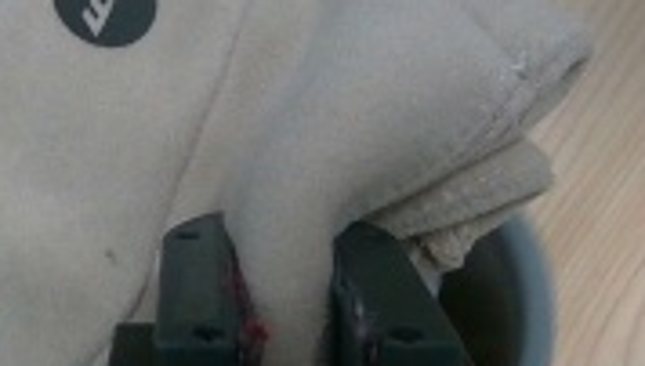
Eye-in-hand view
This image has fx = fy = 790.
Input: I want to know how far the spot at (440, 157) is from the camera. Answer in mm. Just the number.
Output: 108
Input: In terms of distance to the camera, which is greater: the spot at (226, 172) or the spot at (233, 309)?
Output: spot at (226, 172)
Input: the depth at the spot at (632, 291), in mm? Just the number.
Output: 219
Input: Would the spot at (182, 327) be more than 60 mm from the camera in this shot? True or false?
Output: true
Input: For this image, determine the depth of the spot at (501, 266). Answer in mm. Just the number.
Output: 128
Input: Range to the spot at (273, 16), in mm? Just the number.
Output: 125
